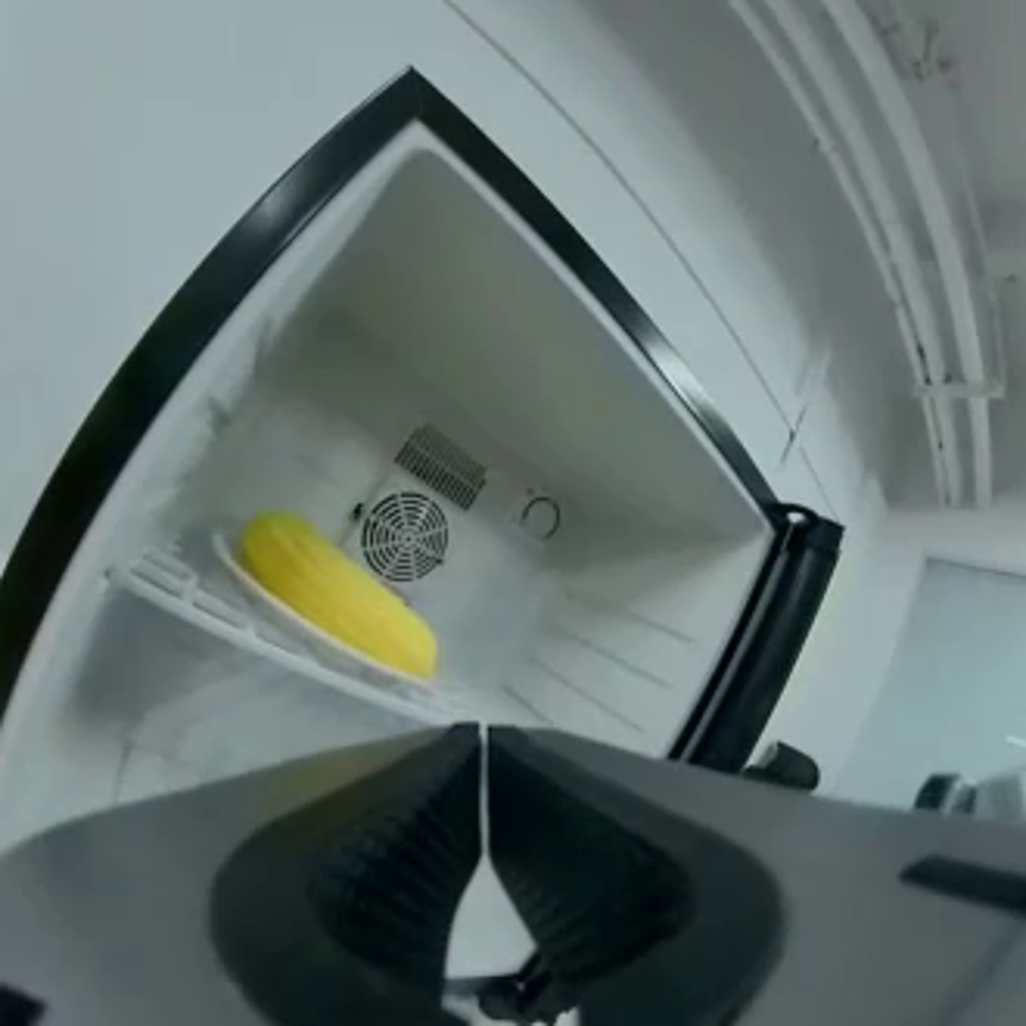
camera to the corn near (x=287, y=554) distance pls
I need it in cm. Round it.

About 28 centimeters.

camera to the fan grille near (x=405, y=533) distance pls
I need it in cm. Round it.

About 40 centimeters.

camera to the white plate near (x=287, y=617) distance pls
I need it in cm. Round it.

About 22 centimeters.

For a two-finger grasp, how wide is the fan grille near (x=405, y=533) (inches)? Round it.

Something like 3 inches.

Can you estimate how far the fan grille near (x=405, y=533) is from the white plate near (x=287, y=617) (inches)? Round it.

Approximately 7 inches.

